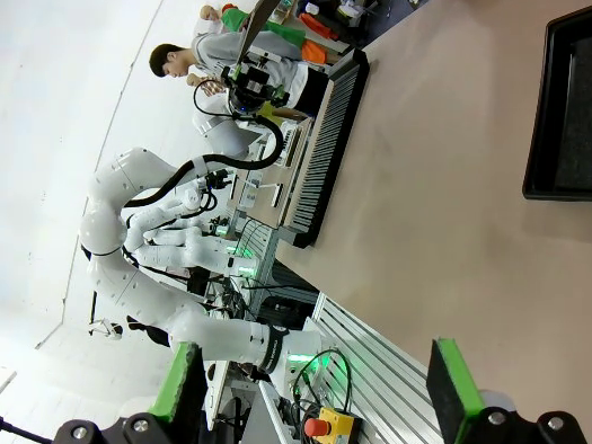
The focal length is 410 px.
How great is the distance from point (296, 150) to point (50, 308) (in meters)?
4.394

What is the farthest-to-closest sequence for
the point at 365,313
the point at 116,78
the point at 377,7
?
the point at 116,78 > the point at 377,7 > the point at 365,313

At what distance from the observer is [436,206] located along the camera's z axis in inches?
19.63

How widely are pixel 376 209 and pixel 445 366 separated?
1.860 feet

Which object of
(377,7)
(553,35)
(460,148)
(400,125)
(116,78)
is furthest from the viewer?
(116,78)

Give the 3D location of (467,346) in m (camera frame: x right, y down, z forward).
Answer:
(0.172, 0.125, 0.370)

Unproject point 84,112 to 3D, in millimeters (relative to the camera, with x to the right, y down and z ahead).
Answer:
(-2601, -1362, 4392)

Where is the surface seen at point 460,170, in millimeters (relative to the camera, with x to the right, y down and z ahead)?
(203, -64, 470)

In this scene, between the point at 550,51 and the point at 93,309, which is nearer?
the point at 550,51

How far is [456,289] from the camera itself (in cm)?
41.6

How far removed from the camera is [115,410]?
3.398 metres

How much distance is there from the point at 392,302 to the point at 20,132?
5277 mm

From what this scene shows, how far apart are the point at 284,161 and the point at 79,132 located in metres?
3.462

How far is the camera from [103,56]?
4333mm

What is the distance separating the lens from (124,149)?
4.613 metres

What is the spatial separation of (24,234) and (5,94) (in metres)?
1.844

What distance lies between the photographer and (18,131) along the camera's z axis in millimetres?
4178

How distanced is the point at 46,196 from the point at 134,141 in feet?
4.411

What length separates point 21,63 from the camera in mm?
4043

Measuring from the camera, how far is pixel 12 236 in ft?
14.285

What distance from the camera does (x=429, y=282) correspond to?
0.469 metres

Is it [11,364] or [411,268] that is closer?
[411,268]

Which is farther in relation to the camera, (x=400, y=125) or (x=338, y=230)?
(x=338, y=230)
